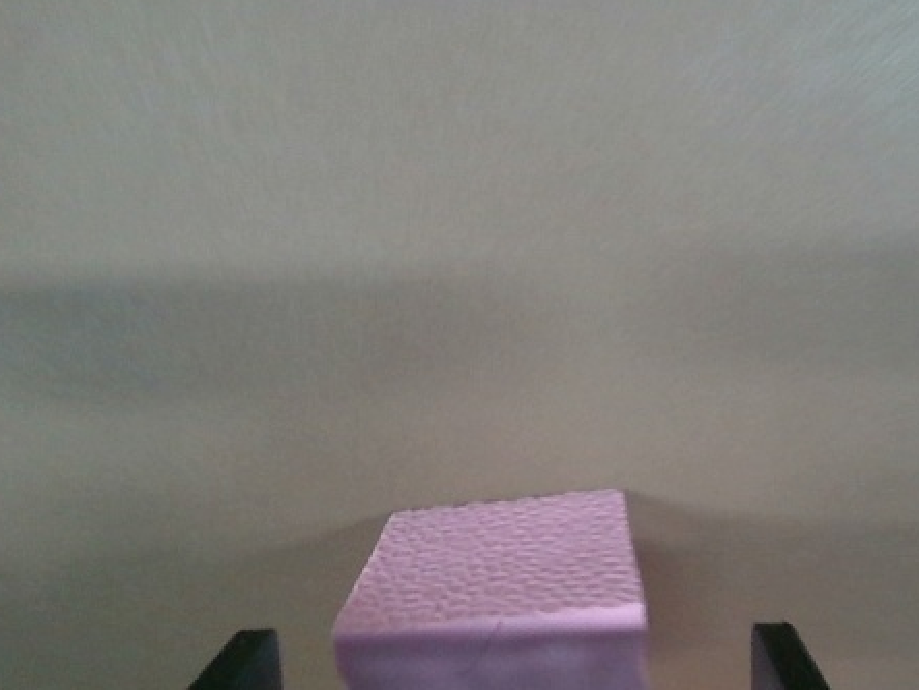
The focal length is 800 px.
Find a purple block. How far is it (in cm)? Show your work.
Position in the image: (491, 622)
Edge pixels: (343, 684), (645, 663)
Apparent span = √((645 − 343)² + (684 − 663)²) = 303 px
True span ≈ 5.6 cm
Distance = focal length × true span / apparent span = 800 × 5.6 / 303 = 14.8 cm
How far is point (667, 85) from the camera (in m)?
0.18
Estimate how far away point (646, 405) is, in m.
0.20
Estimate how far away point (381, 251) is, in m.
0.19
